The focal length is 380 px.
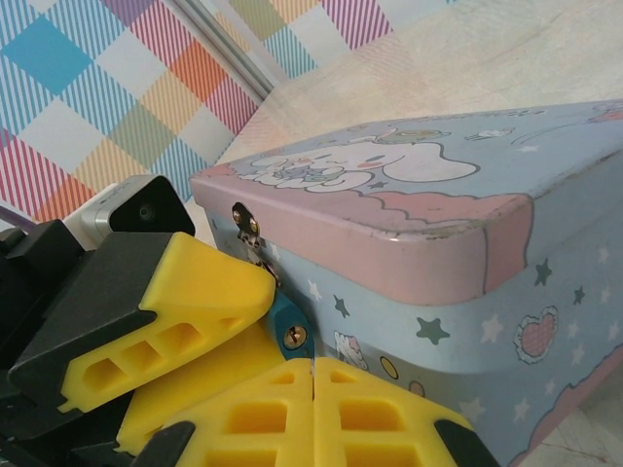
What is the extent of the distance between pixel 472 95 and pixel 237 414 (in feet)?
1.043

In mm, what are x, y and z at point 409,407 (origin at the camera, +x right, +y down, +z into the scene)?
(18, 30, 67)

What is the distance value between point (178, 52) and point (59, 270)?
0.702 m

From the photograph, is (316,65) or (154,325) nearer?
(154,325)

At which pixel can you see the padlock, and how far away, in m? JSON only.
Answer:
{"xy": [281, 315], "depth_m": 0.116}

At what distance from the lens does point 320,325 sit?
0.119m

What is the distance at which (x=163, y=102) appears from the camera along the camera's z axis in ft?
2.320

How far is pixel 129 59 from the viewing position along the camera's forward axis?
0.670 meters

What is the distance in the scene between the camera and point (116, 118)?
66.1 cm

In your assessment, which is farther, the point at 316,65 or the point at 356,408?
the point at 316,65

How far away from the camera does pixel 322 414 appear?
6.5 centimetres

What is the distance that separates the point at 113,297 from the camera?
10.9cm

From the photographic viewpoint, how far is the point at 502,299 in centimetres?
7.9

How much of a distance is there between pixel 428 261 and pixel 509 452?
63mm

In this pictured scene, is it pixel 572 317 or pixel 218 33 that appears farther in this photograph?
pixel 218 33

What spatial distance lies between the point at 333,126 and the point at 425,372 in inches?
15.72

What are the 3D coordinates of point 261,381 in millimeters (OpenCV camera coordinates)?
(-9, 30, 78)

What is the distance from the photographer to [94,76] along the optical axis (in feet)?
2.089
